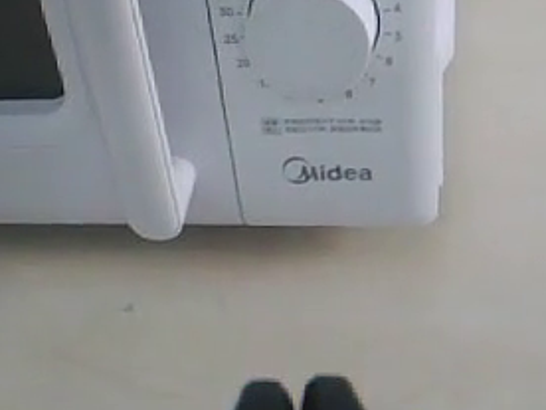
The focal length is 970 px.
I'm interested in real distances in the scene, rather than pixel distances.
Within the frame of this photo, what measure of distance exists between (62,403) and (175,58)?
137 mm

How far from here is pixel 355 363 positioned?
370 mm

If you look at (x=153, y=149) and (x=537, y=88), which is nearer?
(x=153, y=149)

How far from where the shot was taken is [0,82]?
15.53 inches

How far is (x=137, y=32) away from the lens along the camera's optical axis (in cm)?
34.4

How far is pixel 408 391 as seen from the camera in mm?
356

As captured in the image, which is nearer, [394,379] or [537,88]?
[394,379]

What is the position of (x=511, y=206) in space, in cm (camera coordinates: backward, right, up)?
(-43.7, 10.8, -0.1)

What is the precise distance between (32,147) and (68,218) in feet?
0.12

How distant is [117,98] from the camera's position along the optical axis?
35.6 centimetres

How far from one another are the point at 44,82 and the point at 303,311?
13.8 cm

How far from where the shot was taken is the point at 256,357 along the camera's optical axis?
379 mm

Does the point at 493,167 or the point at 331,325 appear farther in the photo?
the point at 493,167

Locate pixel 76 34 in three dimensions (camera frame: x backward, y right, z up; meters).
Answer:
(-0.352, -0.071, 0.061)

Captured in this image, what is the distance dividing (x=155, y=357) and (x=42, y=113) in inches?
4.16

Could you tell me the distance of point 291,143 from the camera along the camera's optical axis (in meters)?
0.38

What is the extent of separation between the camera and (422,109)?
367mm

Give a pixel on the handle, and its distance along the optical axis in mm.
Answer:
[135, 12], 339 mm
